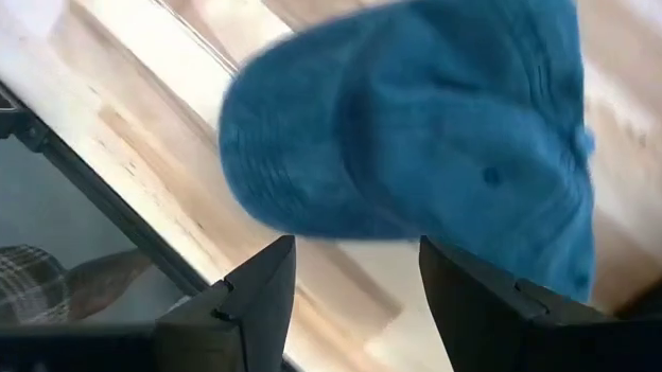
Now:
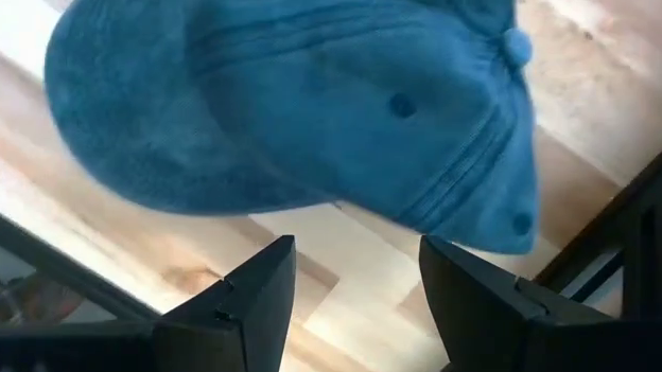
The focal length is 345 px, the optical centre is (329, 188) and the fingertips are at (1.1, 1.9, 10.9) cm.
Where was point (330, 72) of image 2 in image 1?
[443, 146]
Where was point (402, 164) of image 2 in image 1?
[490, 219]
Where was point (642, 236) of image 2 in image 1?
out of view
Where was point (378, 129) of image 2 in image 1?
[473, 191]
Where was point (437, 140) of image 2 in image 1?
[518, 205]
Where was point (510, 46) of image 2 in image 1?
[578, 140]
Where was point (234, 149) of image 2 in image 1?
[353, 188]
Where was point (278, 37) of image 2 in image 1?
[411, 117]
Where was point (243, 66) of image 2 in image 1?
[382, 132]
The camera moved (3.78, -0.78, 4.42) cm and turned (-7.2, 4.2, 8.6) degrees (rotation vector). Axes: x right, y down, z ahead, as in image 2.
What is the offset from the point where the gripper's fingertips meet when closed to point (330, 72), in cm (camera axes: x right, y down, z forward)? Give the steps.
Same point in image 1: (443, 146)
Lens distortion: small
With the camera's turn undone = (443, 146) rotated by (7.2, -4.2, -8.6) degrees = (407, 88)
Disparity in x = 407 - 330 = 77 px
Pixels from centre = 407 - 329 = 78 px
Depth = (focal length × move right - pixels from centre × move ahead) / disparity = (345 × 3.78 - 78 × 4.42) / 77 = (1304.1 - 344.76) / 77 = 959.34 / 77 = 12.5 cm
Right of the camera = (x - centre x) × depth / focal length = (330 - 329) × 12.5 / 345 = 0.0 cm
Down from the camera = (y - centre y) × depth / focal length = (72 - 188) × 12.5 / 345 = -4.2 cm
From the fingertips = (right, down, depth) - fingertips = (0.0, -4.2, 12.5) - (1.1, 1.9, 10.9) = (-1.1, -6.1, 1.6) cm
If I closed now, would that point be between the fingertips? no
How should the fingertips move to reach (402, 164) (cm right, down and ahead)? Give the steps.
Same point in image 1: (490, 219)
Lens distortion: small
With the camera's turn undone = (490, 219) rotated by (7.2, -4.2, -8.6) degrees = (460, 154)
Disparity in x = 460 - 402 = 58 px
Pixels from centre = 460 - 329 = 131 px
Depth = (focal length × move right - pixels from centre × move ahead) / disparity = (345 × 3.78 - 131 × 4.42) / 58 = (1304.1 - 579.02) / 58 = 725.08 / 58 = 12.5 cm
Right of the camera = (x - centre x) × depth / focal length = (402 - 329) × 12.5 / 345 = 2.6 cm
Down from the camera = (y - centre y) × depth / focal length = (164 - 188) × 12.5 / 345 = -0.9 cm
From the fingertips = (right, down, depth) - fingertips = (2.6, -0.9, 12.5) - (1.1, 1.9, 10.9) = (1.5, -2.8, 1.6) cm
If I closed now, would that point be between the fingertips? no
